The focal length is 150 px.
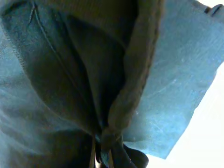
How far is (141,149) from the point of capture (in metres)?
0.218

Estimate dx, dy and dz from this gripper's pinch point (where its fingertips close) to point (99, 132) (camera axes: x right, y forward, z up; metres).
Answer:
(-0.001, 0.006, 0.002)

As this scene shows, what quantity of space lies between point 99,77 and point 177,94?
10.5 cm

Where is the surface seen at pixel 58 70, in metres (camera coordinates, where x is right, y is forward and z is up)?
(-0.045, 0.124, 0.011)

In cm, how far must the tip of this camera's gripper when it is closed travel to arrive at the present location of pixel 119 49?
6.9

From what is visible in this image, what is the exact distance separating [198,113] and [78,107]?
15.2 cm

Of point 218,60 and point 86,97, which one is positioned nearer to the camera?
point 86,97

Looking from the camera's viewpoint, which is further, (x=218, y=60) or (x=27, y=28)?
(x=218, y=60)

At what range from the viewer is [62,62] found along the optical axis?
0.123 m

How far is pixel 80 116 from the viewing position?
121 mm

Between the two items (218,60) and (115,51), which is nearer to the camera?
(115,51)

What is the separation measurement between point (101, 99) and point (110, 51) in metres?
0.038

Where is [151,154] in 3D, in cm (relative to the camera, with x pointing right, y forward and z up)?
(5.8, 22.8, -10.4)

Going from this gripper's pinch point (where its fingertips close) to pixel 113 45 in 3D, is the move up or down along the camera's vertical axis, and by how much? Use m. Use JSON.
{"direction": "up", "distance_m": 0.064}

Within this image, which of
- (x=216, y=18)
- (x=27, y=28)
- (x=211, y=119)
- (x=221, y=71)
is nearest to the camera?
(x=27, y=28)

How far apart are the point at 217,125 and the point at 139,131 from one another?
0.099 metres

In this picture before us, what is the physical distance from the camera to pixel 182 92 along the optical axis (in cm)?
18.0

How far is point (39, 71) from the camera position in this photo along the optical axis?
12.3 centimetres

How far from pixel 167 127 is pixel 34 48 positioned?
0.599 feet

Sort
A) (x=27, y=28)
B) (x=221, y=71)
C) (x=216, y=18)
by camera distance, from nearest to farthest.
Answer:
(x=27, y=28), (x=216, y=18), (x=221, y=71)

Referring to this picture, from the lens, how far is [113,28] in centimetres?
11.7

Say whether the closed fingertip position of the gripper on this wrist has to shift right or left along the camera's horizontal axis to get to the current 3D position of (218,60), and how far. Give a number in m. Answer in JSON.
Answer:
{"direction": "right", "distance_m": 0.117}

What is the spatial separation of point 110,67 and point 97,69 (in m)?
0.010

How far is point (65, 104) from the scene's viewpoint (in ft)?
0.404

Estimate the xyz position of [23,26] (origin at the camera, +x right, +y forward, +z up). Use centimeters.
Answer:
(-7.0, 11.3, 4.5)

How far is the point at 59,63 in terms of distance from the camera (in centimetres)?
12.3

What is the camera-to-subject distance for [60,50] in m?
0.121
